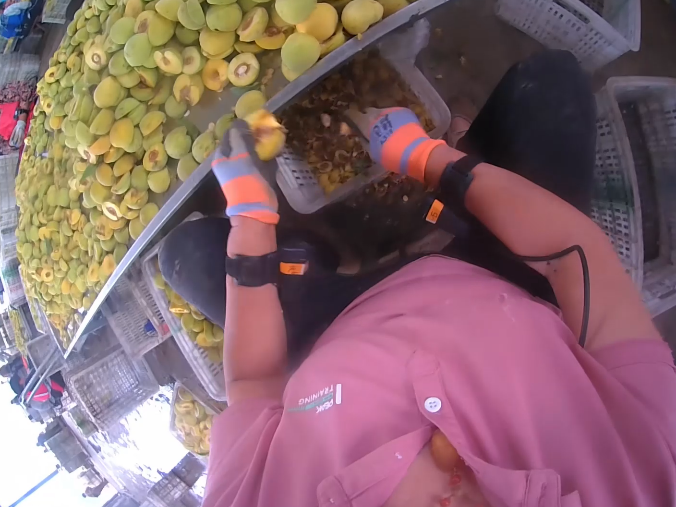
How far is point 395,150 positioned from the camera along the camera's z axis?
370 mm

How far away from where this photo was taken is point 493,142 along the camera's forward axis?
0.31 metres

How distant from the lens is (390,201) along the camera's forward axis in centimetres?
80.8

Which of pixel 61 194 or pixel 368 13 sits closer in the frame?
pixel 368 13

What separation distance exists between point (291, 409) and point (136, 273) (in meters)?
0.96

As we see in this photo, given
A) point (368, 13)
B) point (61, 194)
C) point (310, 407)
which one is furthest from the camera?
point (61, 194)

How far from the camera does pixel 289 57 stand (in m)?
0.31

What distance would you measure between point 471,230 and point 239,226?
0.27m

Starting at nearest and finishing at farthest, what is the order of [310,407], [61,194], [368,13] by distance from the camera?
[310,407] < [368,13] < [61,194]

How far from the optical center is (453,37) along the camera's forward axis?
2.082 ft

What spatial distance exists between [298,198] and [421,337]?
0.43 m

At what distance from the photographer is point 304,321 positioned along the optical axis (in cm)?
70.2

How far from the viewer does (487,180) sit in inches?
11.83

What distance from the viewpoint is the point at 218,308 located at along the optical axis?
403mm

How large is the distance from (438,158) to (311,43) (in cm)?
22.0

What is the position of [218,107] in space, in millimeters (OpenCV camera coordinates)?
(-215, -270, 464)

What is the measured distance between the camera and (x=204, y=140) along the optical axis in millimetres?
441

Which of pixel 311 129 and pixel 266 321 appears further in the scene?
pixel 311 129

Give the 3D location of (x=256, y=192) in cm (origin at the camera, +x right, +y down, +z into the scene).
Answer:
(-8.7, -6.6, 30.4)

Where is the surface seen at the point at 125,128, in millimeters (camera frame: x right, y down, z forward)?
(-406, -245, 425)

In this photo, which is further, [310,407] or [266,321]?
[266,321]

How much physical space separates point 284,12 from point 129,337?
52.50 inches

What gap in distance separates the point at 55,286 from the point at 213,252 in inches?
42.24
